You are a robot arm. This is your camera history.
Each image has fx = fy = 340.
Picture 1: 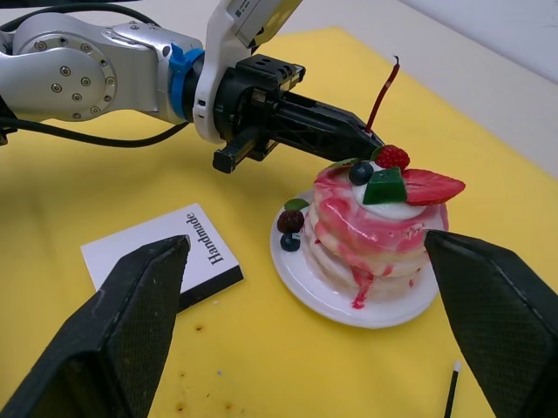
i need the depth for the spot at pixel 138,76 approximately 227 millimetres
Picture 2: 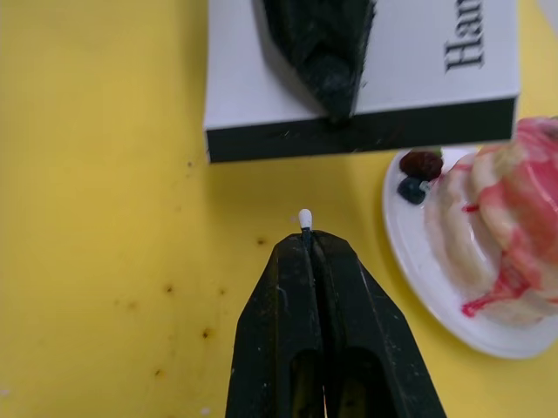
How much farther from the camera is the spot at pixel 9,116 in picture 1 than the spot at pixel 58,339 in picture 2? 99 millimetres
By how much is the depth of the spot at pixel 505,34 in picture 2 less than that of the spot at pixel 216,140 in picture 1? 154 millimetres
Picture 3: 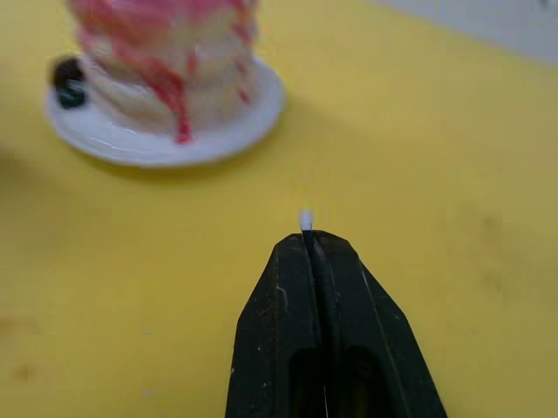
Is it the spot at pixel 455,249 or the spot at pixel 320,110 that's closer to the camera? the spot at pixel 455,249
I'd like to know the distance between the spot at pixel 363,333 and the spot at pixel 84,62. approximately 162 millimetres
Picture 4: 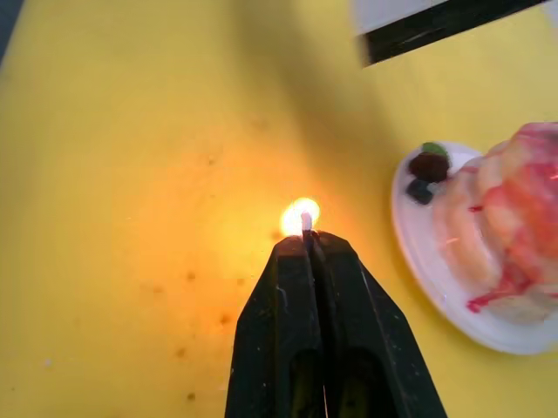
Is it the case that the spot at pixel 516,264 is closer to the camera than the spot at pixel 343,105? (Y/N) Y
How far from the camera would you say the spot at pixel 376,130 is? approximately 206 millimetres
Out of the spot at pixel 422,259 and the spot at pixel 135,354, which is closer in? the spot at pixel 135,354
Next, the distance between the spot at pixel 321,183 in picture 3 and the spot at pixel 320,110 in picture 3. approximately 62 millimetres
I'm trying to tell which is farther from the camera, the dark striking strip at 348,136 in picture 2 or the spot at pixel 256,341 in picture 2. the dark striking strip at 348,136 in picture 2
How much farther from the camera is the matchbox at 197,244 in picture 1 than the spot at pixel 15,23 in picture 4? 83 millimetres
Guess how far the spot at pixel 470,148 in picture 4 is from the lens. approximately 213 millimetres
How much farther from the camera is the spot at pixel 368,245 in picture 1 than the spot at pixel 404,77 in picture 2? 97 millimetres
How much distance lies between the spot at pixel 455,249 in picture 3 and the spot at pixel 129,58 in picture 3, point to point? approximately 160 millimetres
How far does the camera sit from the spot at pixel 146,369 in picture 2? approximately 110 millimetres
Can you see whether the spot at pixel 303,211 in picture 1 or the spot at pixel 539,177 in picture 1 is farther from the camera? the spot at pixel 539,177 in picture 1
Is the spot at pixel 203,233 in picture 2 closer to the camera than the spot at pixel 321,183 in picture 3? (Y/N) Y
